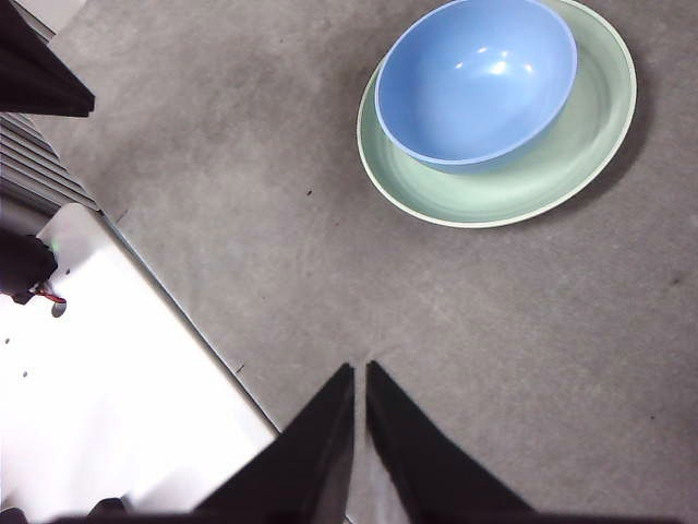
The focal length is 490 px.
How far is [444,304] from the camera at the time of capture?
13.96 inches

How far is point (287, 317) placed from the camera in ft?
1.302

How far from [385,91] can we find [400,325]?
0.176 metres

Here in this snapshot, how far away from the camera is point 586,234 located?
334mm

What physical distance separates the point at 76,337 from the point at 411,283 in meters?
0.329

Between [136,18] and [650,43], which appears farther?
[136,18]

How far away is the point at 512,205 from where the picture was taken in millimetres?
350

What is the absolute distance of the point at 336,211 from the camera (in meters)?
0.414

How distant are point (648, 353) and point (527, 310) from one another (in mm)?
73

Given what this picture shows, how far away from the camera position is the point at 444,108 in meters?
0.395

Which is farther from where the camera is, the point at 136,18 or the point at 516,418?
the point at 136,18

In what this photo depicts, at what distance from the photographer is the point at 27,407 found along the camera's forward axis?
1.523 ft

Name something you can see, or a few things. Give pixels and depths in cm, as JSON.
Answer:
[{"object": "blue bowl", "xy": [476, 78], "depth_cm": 39.2}, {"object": "green plate", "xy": [525, 186], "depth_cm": 35.3}]

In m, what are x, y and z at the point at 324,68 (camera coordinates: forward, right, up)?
(0.470, -0.032, 0.184)

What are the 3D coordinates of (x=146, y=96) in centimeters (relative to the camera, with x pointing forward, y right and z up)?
(55.0, -23.5, 18.2)

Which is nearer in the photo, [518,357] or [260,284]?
[518,357]

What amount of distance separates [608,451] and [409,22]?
38.1 cm

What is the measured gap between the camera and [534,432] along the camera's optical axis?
307 mm
